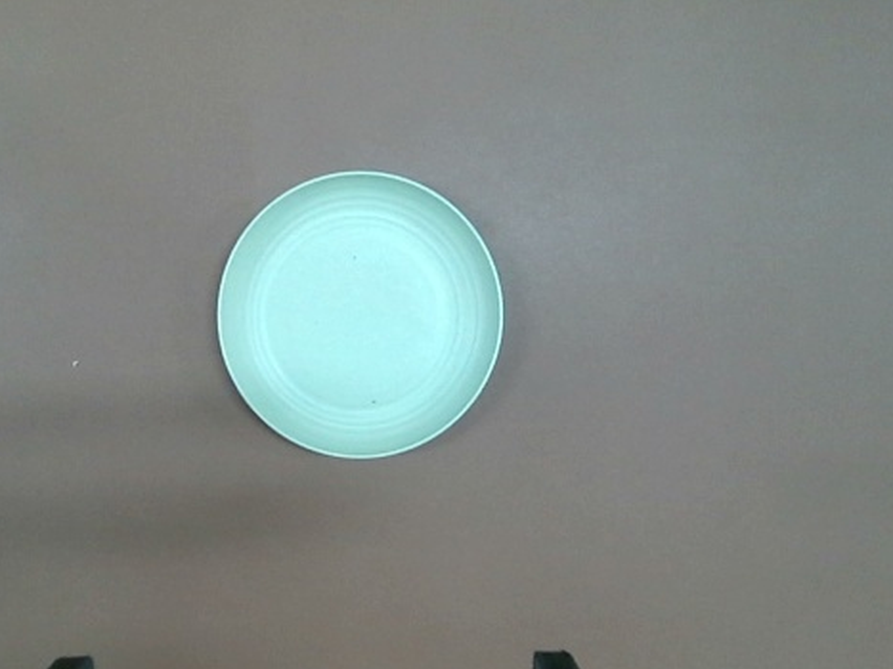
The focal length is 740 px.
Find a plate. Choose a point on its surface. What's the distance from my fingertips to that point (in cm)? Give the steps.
Where the fingertips would meet: pixel (315, 668), depth ≈ 16.4 cm
Plate: pixel (362, 301), depth ≈ 59.8 cm
Ahead = object depth - fingertip depth = 59.8 - 16.4 = 43.4 cm
Right of the fingertips ≈ 0.9 cm
Down from the fingertips ≈ -13.9 cm
Total distance = √(ahead² + right² + down²) = √(43.4² + 0.9² + (-13.9)²) = 45.6 cm
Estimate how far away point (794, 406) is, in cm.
61.0
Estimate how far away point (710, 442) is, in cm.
61.5
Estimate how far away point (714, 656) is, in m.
0.64
